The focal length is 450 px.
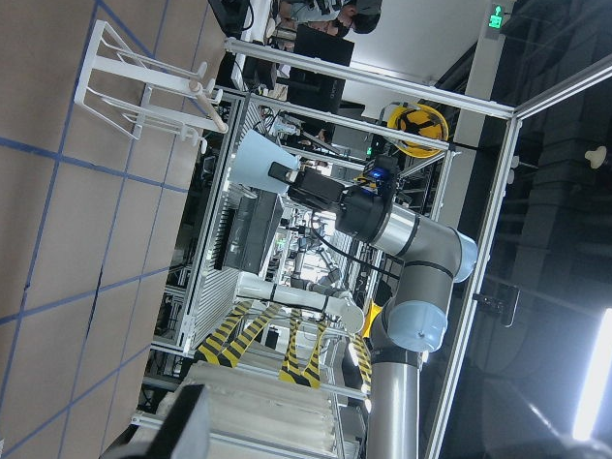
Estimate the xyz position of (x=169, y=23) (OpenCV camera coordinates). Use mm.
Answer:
(-282, -427, 934)

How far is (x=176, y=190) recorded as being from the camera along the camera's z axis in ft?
4.14

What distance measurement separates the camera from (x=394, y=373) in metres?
0.64

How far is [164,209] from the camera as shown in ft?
3.93

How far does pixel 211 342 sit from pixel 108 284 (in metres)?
1.40

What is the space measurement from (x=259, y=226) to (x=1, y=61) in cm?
162.3

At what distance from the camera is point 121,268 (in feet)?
3.31

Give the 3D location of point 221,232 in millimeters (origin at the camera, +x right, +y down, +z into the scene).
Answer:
(-386, 16, 2051)

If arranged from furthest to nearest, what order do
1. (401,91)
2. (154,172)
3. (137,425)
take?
1. (137,425)
2. (401,91)
3. (154,172)

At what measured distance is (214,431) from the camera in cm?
164.0

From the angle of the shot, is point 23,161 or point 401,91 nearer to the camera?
point 23,161

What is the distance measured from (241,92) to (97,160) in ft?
4.23

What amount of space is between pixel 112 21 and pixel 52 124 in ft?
0.69

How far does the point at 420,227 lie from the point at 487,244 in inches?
34.72

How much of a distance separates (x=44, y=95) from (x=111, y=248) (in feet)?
1.31

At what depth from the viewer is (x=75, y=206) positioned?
743mm

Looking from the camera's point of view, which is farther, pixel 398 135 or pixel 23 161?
pixel 398 135

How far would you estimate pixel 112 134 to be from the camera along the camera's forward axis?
0.81 meters

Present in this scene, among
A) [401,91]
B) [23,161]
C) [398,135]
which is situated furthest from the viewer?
[398,135]

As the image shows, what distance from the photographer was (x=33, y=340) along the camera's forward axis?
0.72 metres

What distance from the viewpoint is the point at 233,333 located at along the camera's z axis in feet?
8.25

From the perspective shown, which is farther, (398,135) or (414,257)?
(398,135)

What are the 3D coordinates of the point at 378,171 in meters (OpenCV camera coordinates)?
(0.102, -0.082, 0.637)
